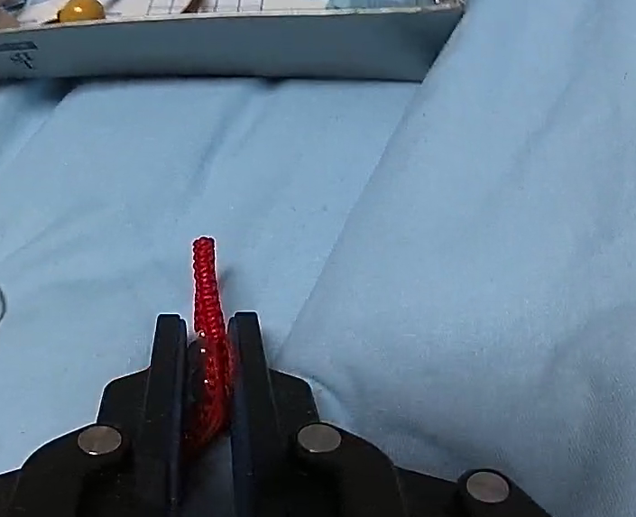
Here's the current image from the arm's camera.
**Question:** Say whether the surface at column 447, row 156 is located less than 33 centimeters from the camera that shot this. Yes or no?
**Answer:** yes

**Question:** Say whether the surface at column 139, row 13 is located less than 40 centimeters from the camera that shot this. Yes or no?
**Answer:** yes

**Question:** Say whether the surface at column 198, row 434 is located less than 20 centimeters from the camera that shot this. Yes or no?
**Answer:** yes

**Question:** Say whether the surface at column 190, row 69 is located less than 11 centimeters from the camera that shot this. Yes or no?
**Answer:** no

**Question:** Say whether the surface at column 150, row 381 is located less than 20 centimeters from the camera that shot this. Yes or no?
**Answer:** yes

